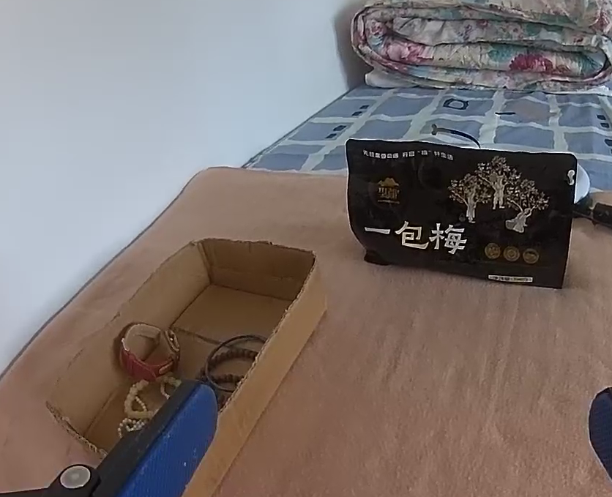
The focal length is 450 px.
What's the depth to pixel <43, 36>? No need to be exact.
Close to 19 inches.

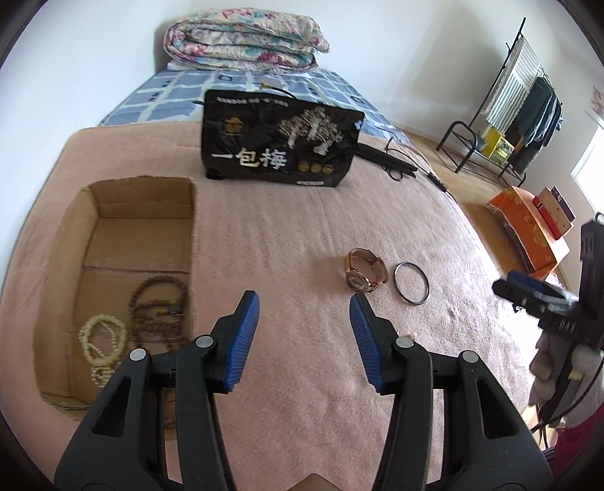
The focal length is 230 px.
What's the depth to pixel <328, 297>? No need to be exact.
Close to 11 inches.

